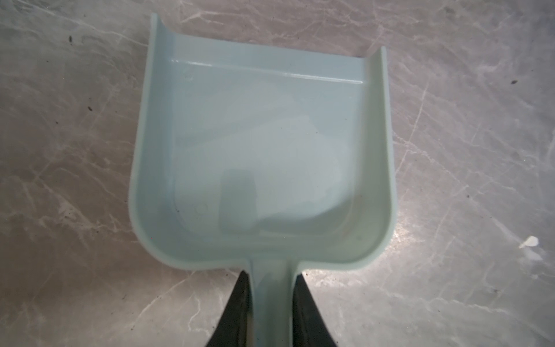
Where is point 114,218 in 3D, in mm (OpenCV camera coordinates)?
(-106, 31, 132)

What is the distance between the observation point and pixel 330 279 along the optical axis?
0.134 metres

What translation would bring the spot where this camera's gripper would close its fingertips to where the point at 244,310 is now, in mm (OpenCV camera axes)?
(-10, 1, -17)

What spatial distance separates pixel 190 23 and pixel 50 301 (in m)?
0.200

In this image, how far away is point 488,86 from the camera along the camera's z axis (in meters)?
0.129

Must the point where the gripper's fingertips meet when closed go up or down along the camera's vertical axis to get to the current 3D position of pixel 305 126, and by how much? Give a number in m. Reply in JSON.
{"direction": "up", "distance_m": 0.075}

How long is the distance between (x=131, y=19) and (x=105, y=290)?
0.171 metres

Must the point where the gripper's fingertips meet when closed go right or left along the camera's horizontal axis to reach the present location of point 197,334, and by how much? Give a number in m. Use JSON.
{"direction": "left", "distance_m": 0.050}

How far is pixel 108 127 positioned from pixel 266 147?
108 mm

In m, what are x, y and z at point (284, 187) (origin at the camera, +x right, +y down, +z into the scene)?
(0.008, 0.009, 0.110)

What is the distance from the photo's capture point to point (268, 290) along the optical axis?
80 mm

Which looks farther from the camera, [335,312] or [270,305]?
[335,312]

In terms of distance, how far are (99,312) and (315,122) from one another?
187mm

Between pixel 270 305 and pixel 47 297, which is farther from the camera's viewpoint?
pixel 47 297

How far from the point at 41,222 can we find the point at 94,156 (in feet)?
0.184

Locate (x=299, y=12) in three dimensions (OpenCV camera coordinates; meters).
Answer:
(0.019, -0.097, 0.127)

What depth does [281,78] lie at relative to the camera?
116mm

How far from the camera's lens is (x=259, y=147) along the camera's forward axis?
0.111 m

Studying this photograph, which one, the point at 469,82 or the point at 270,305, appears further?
the point at 469,82

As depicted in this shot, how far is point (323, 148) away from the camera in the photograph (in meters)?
0.114

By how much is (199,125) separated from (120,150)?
0.065m

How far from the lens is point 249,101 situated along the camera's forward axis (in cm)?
11.3

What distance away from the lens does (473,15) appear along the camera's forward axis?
128mm

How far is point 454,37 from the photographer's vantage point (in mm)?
128

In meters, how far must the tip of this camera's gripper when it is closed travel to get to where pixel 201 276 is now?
0.063
